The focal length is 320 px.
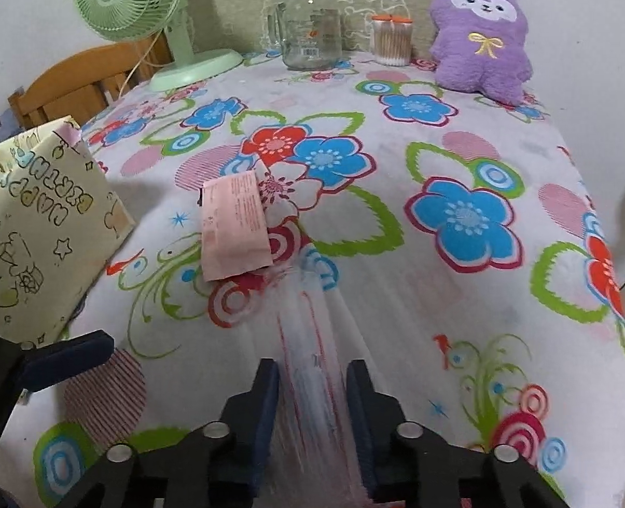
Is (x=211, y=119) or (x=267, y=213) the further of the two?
(x=211, y=119)

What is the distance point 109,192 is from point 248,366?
0.143 meters

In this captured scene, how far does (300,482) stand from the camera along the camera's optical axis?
0.328 feet

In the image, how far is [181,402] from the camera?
124 mm

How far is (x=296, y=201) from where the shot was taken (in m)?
0.205

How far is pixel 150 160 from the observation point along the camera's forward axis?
0.271 meters

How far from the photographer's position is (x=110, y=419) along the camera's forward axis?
0.386 feet

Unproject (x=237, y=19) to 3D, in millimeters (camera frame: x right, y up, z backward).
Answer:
(-141, 455, -481)

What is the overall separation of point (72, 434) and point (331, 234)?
0.184m

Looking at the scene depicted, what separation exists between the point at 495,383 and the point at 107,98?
3.405 feet

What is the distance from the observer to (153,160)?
271mm

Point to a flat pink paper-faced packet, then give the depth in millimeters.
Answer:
(234,223), 184 millimeters

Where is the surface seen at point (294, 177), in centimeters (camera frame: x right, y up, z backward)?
(-1.2, 5.4, -22.2)

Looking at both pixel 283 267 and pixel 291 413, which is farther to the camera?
pixel 283 267

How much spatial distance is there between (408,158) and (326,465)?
8.30 inches

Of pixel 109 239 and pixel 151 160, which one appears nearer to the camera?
pixel 109 239

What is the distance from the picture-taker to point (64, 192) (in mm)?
141

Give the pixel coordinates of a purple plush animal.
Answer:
(480, 32)

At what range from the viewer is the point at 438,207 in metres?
0.191
